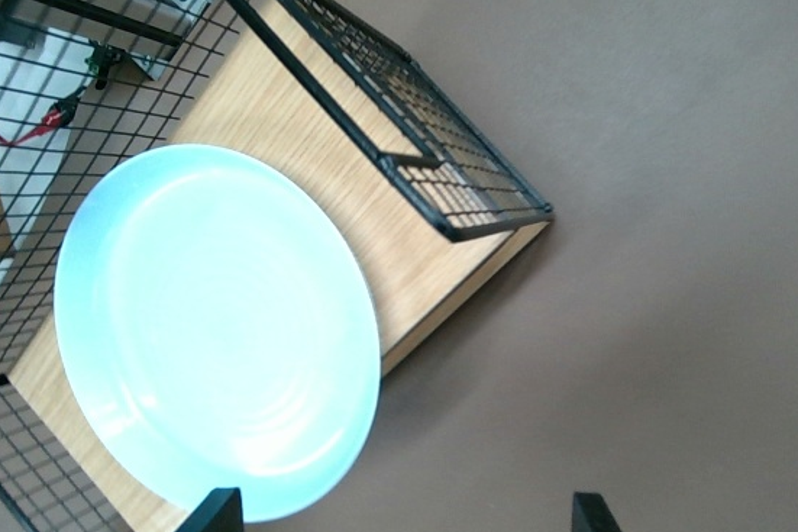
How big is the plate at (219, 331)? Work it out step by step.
True size: about 18.6 cm
Edge pixels: (123, 163), (311, 502)
Size in pixels = sqrt((311 - 123)^2 + (502 - 163)^2) = 388 px
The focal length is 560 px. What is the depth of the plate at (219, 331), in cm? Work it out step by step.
Distance from the camera = focal length * true size / size in pixels = 560 * 18.6 / 388 = 26.8 cm
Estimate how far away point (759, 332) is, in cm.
36.6
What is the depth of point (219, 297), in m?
0.285
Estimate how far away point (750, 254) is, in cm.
36.0
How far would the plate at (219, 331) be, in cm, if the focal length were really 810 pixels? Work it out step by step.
Distance from the camera = focal length * true size / size in pixels = 810 * 18.6 / 388 = 38.8 cm
